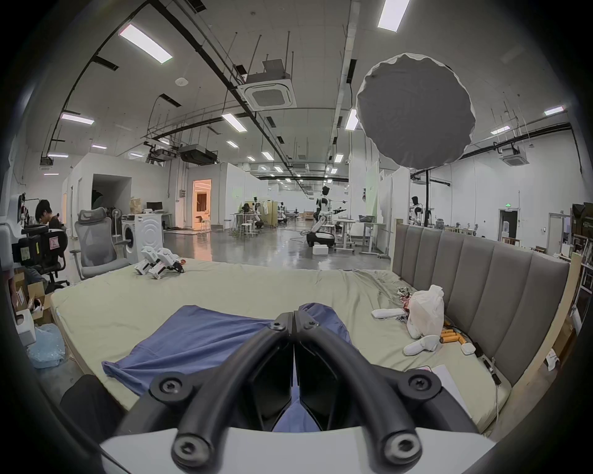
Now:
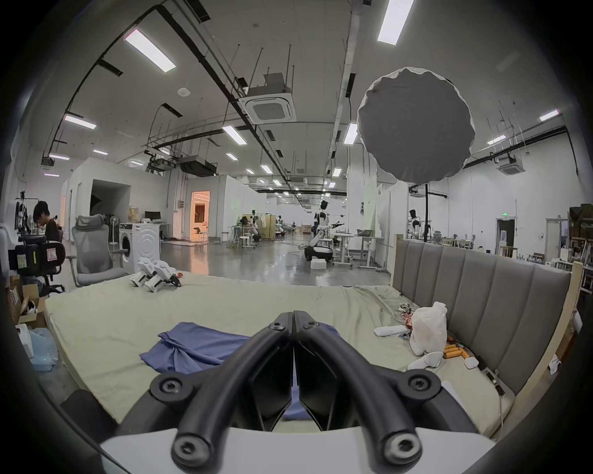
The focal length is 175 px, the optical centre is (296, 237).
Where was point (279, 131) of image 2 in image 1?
[279, 118]
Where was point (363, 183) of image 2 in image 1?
[365, 169]
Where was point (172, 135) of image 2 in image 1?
[171, 124]
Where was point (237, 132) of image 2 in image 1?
[236, 119]
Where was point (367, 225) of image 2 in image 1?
[368, 211]
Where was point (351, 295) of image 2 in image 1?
[350, 278]
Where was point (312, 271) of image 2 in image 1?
[314, 256]
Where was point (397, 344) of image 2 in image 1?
[394, 326]
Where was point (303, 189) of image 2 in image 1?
[305, 175]
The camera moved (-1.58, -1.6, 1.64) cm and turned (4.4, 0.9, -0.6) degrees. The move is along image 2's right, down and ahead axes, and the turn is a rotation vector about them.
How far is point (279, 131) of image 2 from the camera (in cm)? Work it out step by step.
Match in image 1: (279, 118)
Lens distortion: too large to triangulate
Depth ≈ 689.6 cm
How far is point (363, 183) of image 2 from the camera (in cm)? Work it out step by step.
Match in image 1: (365, 169)
Lens distortion: too large to triangulate
Depth ≈ 597.1 cm
